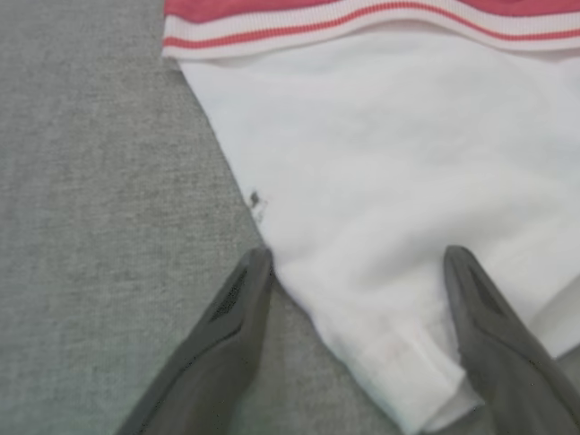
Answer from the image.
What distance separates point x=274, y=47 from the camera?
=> 0.138 m
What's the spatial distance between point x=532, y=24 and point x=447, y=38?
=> 0.029 m
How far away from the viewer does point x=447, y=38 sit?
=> 0.129 m
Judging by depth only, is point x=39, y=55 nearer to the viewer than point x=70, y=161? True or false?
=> False
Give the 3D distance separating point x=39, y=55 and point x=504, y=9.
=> 0.146 m
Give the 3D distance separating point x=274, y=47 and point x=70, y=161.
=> 0.066 m
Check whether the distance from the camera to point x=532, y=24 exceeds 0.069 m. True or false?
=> True
